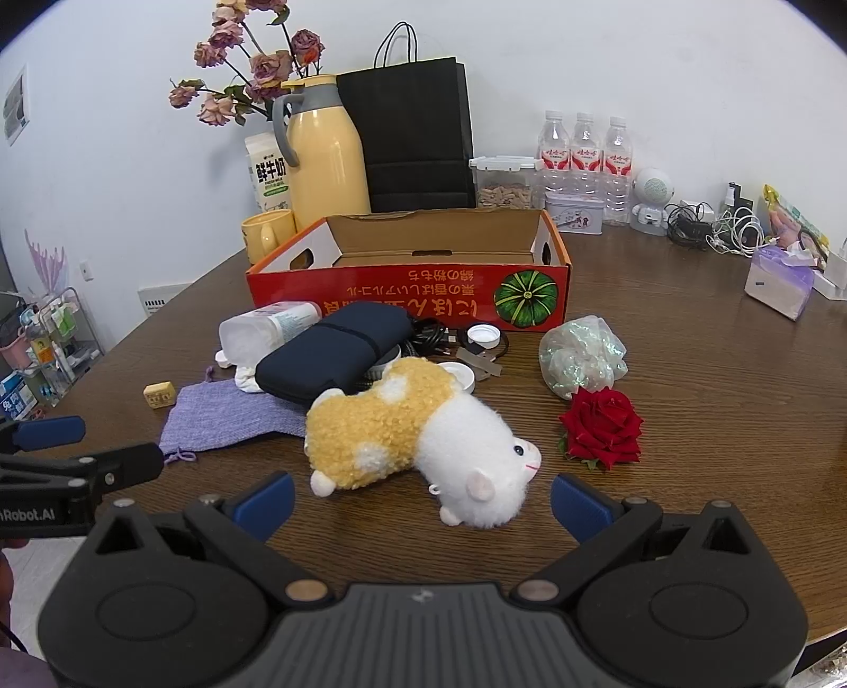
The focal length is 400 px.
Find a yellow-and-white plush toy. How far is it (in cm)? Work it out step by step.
Location: (416, 419)
Edges: (307, 413), (540, 465)
Span in the image = √((540 − 307)² + (465 − 413)²) = 239 px
True span ≈ 13.9 cm
Depth = focal length × true span ÷ span in the image = 400 × 13.9 ÷ 239 = 23.3 cm
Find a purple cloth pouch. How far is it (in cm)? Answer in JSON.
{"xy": [213, 414], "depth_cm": 30.4}
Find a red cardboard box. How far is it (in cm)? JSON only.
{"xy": [460, 266], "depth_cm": 34.0}
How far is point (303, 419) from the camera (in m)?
0.283
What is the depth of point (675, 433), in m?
0.250
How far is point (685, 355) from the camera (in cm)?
32.4
